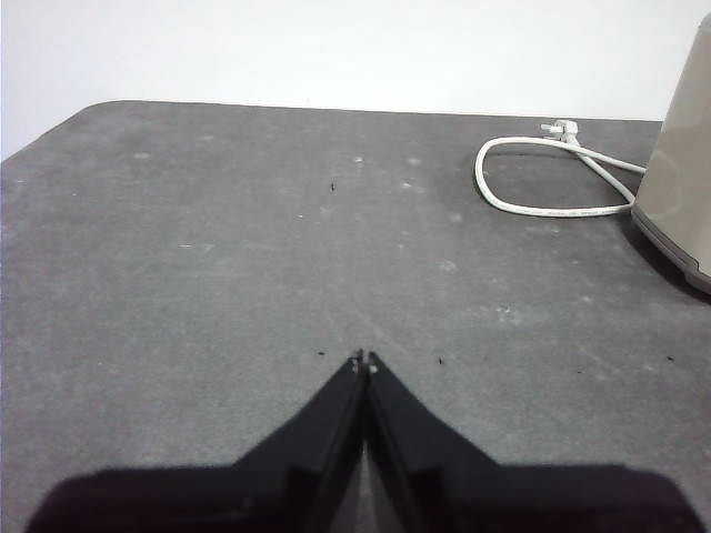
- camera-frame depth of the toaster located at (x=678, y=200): 38.2 cm
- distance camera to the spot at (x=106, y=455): 24.3 cm
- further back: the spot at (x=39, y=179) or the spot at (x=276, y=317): the spot at (x=39, y=179)
